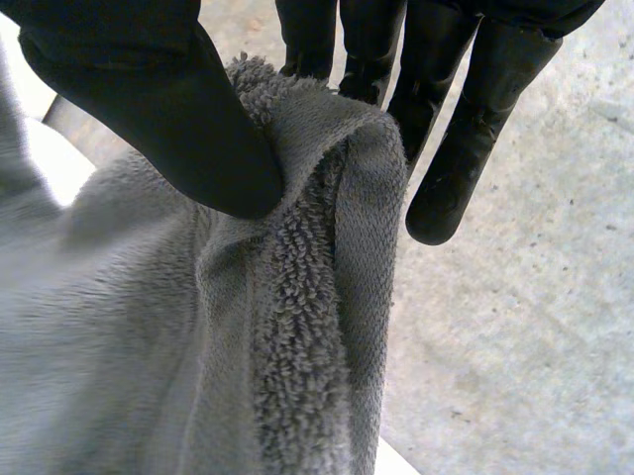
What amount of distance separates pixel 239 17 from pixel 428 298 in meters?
0.598

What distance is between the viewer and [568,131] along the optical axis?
0.539m

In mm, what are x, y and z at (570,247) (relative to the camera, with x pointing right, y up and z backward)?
(354, -19, -534)

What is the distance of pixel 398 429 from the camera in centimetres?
59.9

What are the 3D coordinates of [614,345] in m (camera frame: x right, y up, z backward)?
(0.401, -0.149, -0.514)

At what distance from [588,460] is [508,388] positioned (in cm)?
12.8

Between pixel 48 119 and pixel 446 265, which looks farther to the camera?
pixel 48 119

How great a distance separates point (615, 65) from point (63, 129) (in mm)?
1002

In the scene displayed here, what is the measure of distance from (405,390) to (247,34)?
0.667m

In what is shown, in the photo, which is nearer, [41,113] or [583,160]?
[583,160]

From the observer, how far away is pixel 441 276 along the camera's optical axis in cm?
58.7

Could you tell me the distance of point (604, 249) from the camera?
0.521m

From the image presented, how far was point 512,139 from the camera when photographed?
562 millimetres

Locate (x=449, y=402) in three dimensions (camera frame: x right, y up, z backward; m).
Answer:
(0.202, -0.250, -0.577)

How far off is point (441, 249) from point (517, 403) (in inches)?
9.47

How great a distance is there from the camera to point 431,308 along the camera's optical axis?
1.934ft

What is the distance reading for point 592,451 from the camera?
51.8 centimetres

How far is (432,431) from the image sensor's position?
58.4cm

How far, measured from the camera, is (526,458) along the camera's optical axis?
54.3 centimetres

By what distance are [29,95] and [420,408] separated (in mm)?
941
